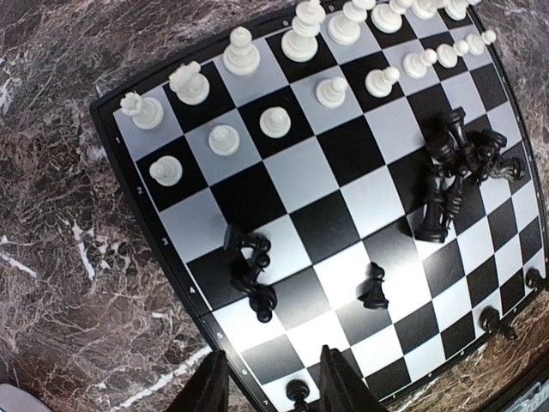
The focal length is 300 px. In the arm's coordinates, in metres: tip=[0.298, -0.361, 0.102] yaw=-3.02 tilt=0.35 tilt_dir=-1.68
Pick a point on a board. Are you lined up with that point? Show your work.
Board: pixel (332, 190)
Going straight down, the gripper lands at: (263, 298)
Gap right in the image ≈ 0.039 m
Gap up in the image ≈ 0.057 m
Image right, in the arm's axes = (cos(yaw), sin(yaw)) = (cos(-3.02), sin(-3.02)) = (-0.993, -0.121)
Image up, in the arm's axes = (-sin(yaw), cos(yaw)) = (0.121, -0.993)
Move = gap right · image right + gap up · image up = 0.039 · (-0.993, -0.121) + 0.057 · (0.121, -0.993) = (-0.032, -0.061) m
New position = tip + move = (0.298, -0.361) + (-0.032, -0.061) = (0.266, -0.422) m
Length of the move = √((-0.032)² + (-0.061)²) = 0.069 m
Lined up (within 0.02 m)? 0.069 ≥ 0.02, so no
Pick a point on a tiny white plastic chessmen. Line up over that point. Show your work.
Tiny white plastic chessmen: pixel (190, 85)
Going straight down, the gripper lands at: (263, 298)
Gap right in the image ≈ -0.034 m
Gap up in the image ≈ 0.110 m
Image right, in the arm's axes = (cos(yaw), sin(yaw)) = (cos(-3.02), sin(-3.02)) = (-0.993, -0.121)
Image up, in the arm's axes = (-sin(yaw), cos(yaw)) = (0.121, -0.993)
Move = gap right · image right + gap up · image up = -0.034 · (-0.993, -0.121) + 0.110 · (0.121, -0.993) = (0.047, -0.105) m
New position = tip + move = (0.298, -0.361) + (0.047, -0.105) = (0.345, -0.466) m
Length of the move = √(0.047² + (-0.105)²) = 0.115 m
Lined up to begin with (within 0.02 m)? 0.115 ≥ 0.02, so no
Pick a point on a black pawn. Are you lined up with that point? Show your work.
Black pawn: pixel (298, 390)
Going straight down, the gripper lands at: (263, 298)
Gap right in the image ≈ 0.022 m
Gap up in the image ≈ -0.071 m
Image right, in the arm's axes = (cos(yaw), sin(yaw)) = (cos(-3.02), sin(-3.02)) = (-0.993, -0.121)
Image up, in the arm's axes = (-sin(yaw), cos(yaw)) = (0.121, -0.993)
Move = gap right · image right + gap up · image up = 0.022 · (-0.993, -0.121) + (-0.071) · (0.121, -0.993) = (-0.030, 0.068) m
New position = tip + move = (0.298, -0.361) + (-0.030, 0.068) = (0.268, -0.293) m
Length of the move = √((-0.030)² + 0.068²) = 0.074 m
Lined up (within 0.02 m)? 0.074 ≥ 0.02, so no
